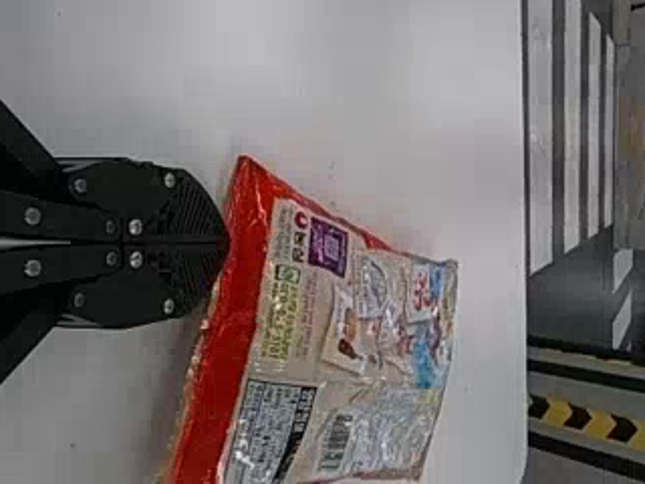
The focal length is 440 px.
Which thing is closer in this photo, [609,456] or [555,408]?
[609,456]

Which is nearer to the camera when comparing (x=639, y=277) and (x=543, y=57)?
(x=543, y=57)

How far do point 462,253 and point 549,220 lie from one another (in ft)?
10.642

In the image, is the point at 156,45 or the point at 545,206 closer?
the point at 156,45

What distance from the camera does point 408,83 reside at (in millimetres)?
356

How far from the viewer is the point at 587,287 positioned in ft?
14.493

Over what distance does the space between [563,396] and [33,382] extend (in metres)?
2.549

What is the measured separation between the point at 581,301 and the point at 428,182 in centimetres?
464.8

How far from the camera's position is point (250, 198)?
0.755 ft

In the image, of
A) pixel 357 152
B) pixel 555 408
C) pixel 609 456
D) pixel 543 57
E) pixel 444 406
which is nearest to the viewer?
pixel 357 152

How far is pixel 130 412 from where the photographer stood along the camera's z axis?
0.205 metres

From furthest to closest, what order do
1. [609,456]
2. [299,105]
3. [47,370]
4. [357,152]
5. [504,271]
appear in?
[609,456], [504,271], [357,152], [299,105], [47,370]

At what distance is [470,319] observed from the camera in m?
0.459

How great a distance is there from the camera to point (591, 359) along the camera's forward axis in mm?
2569

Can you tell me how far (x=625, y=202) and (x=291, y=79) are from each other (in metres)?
6.797

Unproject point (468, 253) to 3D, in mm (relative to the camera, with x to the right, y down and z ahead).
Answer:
(154, 12, 448)

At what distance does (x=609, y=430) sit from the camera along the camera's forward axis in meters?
1.920

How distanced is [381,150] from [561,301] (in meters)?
3.918

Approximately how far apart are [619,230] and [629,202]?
1.922 feet

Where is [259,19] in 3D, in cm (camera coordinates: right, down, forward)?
(-3.5, -12.5, 24.8)

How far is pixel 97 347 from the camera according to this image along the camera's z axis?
0.194 metres

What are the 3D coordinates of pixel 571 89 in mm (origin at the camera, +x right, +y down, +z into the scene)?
(2143, -1314, 3572)

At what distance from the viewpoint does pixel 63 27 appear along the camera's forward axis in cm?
18.1
